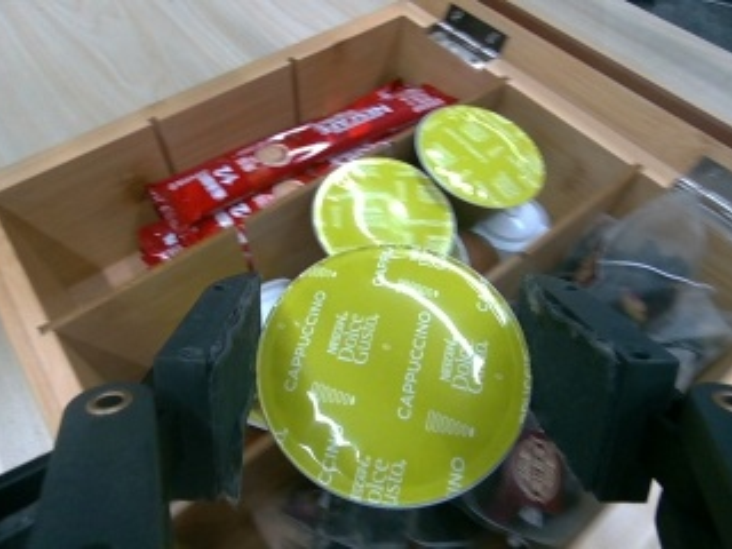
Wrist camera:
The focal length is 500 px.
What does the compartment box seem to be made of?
It seems to be made of light-coloured wood.
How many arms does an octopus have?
An octopus has eight arms.
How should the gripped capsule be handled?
Hold it gently by its rim so the lid isn't punctured or the body crushed.
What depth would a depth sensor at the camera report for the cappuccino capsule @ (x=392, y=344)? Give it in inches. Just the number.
3.2
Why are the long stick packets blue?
The long stick packets are actually red, not blue.
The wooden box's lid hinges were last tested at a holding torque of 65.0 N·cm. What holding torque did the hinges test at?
The hinges tested at a holding torque of 65.0 N·cm.
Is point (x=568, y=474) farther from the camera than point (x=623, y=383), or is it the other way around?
point (x=568, y=474)
